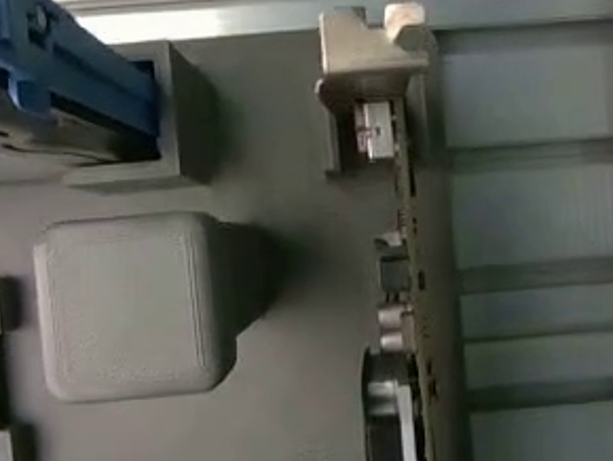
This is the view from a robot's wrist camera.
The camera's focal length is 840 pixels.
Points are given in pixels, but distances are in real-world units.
**The point at <244, 229> is how far from the point at <91, 75>?**
Close to 92 millimetres.

**Would you say the point at <129, 11> lies more than 700 millimetres from where the camera is?**
No

**What's the depth to the point at <132, 290>?**
About 132 millimetres from the camera.

**Depth-wise, the point at <368, 339> or the point at <45, 314>: which comes first?**
Looks like the point at <45, 314>.

**Tell me the distance between the camera and the point at <91, 75>.**
The camera is 180 millimetres from the point at <91, 75>.

**Which of the point at <244, 229> or the point at <165, 297> is the shorter distance from the camera?**
I'd say the point at <165, 297>.

